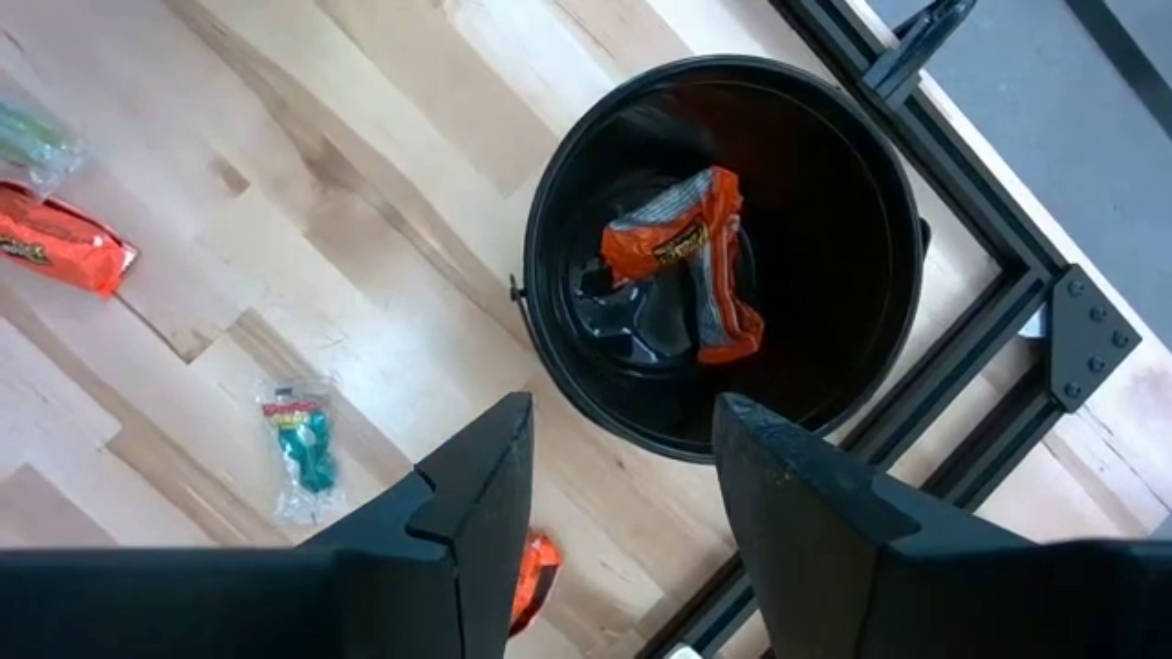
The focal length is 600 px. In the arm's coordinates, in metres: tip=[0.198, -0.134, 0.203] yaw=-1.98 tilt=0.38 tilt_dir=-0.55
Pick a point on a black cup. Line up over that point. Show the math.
Black cup: pixel (834, 257)
Where the gripper would land: (592, 376)
Offset right in the picture: about 0.109 m
Offset up in the picture: about 0.052 m
Picture right, in the arm's axes = (cos(yaw), sin(yaw)) = (cos(-1.98), sin(-1.98)) = (-0.398, -0.917)
Picture up, in the arm's axes = (-sin(yaw), cos(yaw)) = (0.917, -0.398)
Move = offset right * picture right + offset up * picture up = 0.109 * (-0.398, -0.917) + 0.052 * (0.917, -0.398) = (0.004, -0.121) m
New position = tip + move = (0.198, -0.134) + (0.004, -0.121) = (0.202, -0.255) m
Length of the move = sqrt(0.004^2 + (-0.121)^2) = 0.121 m
Lined up to begin with (within 0.02 m)? 0.121 >= 0.02, so no
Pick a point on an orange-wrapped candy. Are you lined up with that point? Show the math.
Orange-wrapped candy: pixel (687, 248)
Where the gripper would land: (592, 376)
Offset right in the picture: about 0.051 m
Offset up in the picture: about 0.060 m
Picture right, in the arm's axes = (cos(yaw), sin(yaw)) = (cos(-1.98), sin(-1.98)) = (-0.398, -0.917)
Picture up, in the arm's axes = (-sin(yaw), cos(yaw)) = (0.917, -0.398)
Move = offset right * picture right + offset up * picture up = 0.051 * (-0.398, -0.917) + 0.060 * (0.917, -0.398) = (0.035, -0.071) m
New position = tip + move = (0.198, -0.134) + (0.035, -0.071) = (0.233, -0.205) m
Length of the move = sqrt(0.035^2 + (-0.071)^2) = 0.079 m
Lined up (within 0.02 m)? 0.079 >= 0.02, so no
